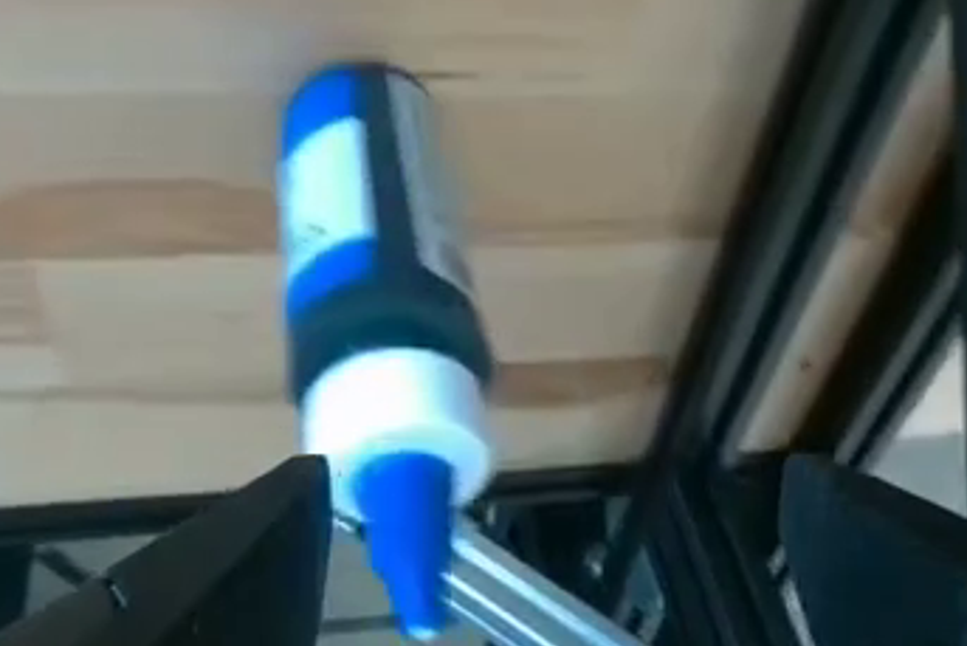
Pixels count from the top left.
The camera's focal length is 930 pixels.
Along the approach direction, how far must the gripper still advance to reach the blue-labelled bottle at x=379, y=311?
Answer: It's 4.0 centimetres.
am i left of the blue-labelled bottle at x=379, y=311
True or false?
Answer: False
